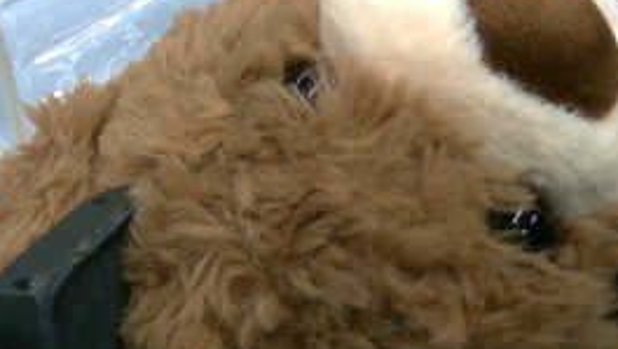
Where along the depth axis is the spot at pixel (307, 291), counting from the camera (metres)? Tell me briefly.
Approximately 0.070 m.
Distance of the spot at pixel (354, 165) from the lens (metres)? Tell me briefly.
Close to 0.073 m.
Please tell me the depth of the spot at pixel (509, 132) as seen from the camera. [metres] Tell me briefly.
Estimated at 0.072 m.
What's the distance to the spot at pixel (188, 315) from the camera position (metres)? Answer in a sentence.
The depth is 0.074 m.
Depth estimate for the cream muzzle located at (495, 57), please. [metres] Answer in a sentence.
The cream muzzle located at (495, 57) sits about 0.073 m away.
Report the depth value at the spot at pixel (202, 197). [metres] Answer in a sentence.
The depth is 0.078 m.
